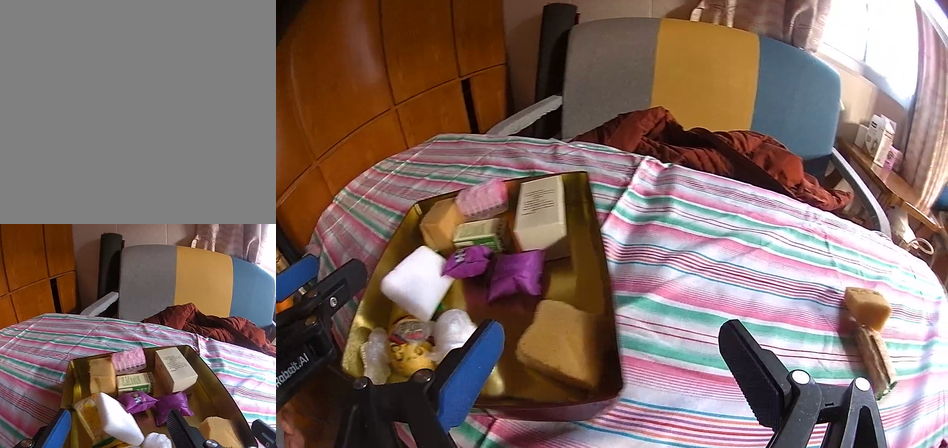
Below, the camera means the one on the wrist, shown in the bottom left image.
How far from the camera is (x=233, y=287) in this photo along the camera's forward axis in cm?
91.0

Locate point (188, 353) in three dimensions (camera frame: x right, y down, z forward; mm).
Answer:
(121, 38, 373)

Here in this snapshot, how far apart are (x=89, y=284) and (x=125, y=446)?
4.827 feet

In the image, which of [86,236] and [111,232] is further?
[86,236]

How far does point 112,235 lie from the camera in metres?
1.086

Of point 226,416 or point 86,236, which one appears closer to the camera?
point 226,416

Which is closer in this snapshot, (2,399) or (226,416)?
(226,416)

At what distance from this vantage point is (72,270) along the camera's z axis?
1.325 meters

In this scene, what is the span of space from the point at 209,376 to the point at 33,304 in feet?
3.623

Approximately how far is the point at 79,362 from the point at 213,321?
572 mm

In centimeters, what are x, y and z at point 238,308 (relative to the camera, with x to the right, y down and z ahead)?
(67.6, -21.3, 93.2)

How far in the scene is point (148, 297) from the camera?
1083 millimetres

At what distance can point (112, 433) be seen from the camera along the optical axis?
160 mm

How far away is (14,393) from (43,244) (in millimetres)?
1109

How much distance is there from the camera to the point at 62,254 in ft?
3.751

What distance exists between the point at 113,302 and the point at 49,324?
598mm

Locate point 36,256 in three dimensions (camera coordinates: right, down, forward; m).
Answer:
(-0.670, -0.602, 0.875)

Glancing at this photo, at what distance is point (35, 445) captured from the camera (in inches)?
2.24

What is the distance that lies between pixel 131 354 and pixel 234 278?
0.979 m

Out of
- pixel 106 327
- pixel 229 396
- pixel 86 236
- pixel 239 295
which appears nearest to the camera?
pixel 229 396

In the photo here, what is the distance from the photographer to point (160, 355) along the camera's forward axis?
1.110 feet

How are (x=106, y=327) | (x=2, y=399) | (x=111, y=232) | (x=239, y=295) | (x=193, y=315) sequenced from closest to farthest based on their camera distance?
(x=2, y=399) → (x=106, y=327) → (x=193, y=315) → (x=239, y=295) → (x=111, y=232)

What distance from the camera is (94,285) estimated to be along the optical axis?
55.70 inches
